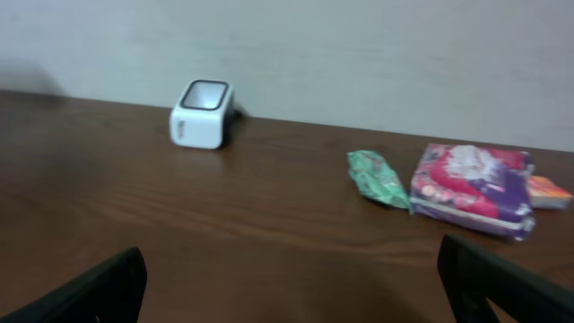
Is the white barcode scanner located on the left relative to the gripper in this image? (yes/no)
Answer: Yes.
left or right of the jaws: the green packet
Answer: right
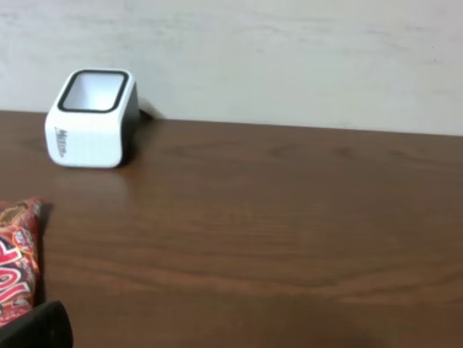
Is the red snack packet located on the left relative to the gripper in this image? (yes/no)
Answer: Yes.
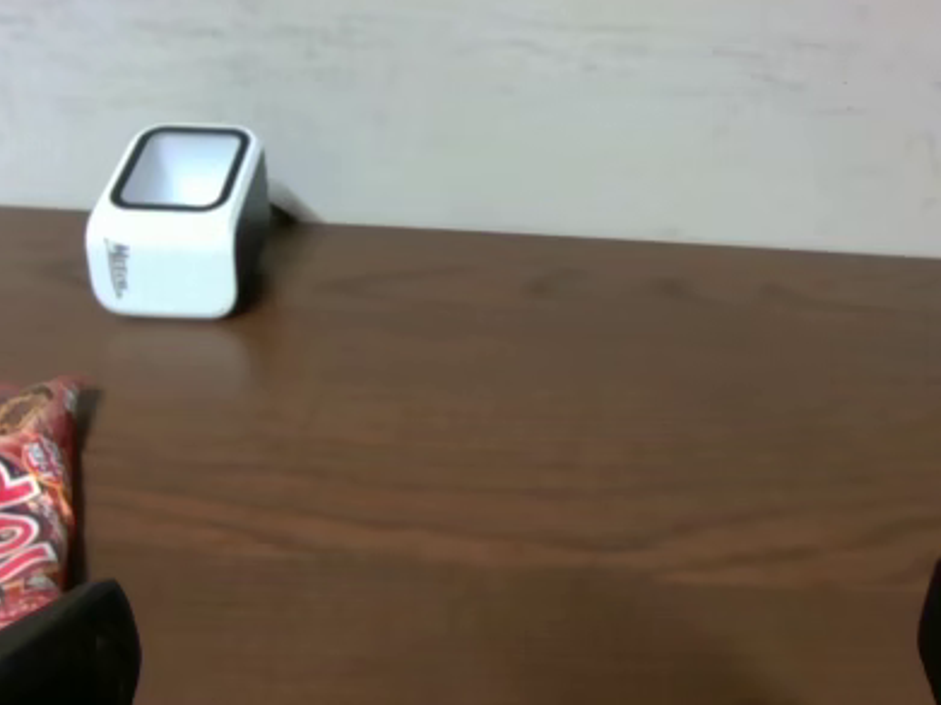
Is the red snack packet located on the left relative to the gripper in this image? (yes/no)
Answer: Yes.
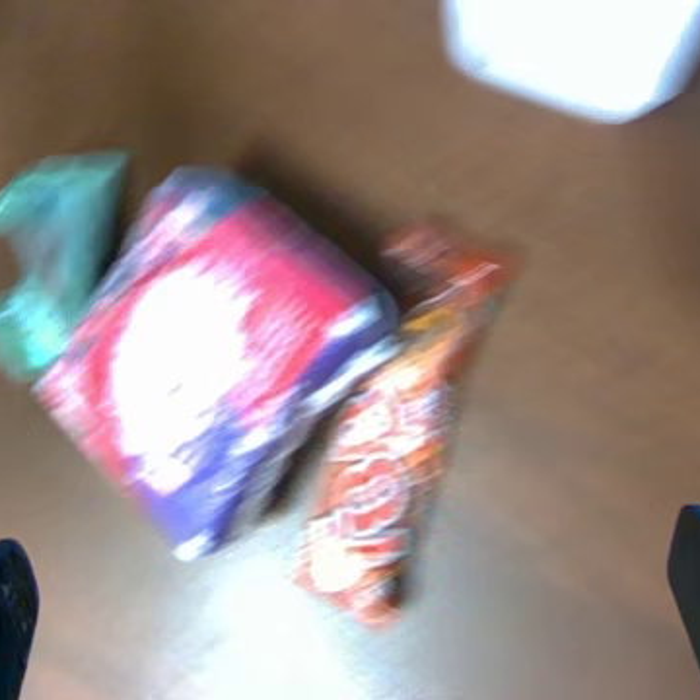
Is the orange pack located on the left relative to the gripper in this image? (yes/no)
Answer: No.
